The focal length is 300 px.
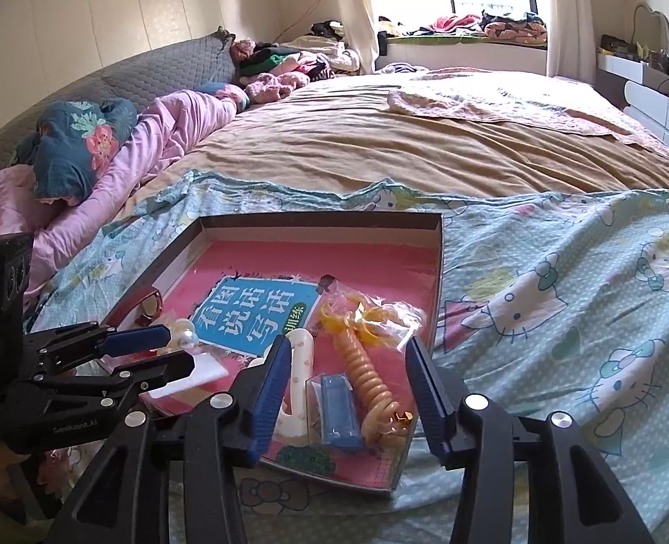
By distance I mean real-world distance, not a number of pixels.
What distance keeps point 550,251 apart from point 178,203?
623mm

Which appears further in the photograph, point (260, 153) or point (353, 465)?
point (260, 153)

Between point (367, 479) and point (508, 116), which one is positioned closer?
point (367, 479)

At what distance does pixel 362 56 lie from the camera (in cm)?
191.8

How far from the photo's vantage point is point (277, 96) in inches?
50.14

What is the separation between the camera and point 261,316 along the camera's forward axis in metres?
0.25

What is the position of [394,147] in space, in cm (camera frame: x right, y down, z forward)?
(10.4, -22.0, 49.4)

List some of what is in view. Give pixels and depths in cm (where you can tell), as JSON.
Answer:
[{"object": "bed", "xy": [570, 339], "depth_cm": 15.8}, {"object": "orange coil band", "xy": [368, 378]}]

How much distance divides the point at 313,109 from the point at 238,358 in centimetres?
90.9

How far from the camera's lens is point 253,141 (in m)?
0.75

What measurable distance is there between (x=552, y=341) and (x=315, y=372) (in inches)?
6.60

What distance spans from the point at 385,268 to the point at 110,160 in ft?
2.53

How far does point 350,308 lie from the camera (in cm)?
21.1

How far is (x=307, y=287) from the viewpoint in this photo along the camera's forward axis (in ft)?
0.88

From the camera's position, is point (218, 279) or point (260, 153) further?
point (260, 153)

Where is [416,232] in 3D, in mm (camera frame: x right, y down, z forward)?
(76, -37, 271)

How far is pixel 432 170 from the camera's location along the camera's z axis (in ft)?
1.32

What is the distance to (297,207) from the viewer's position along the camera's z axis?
0.40 m
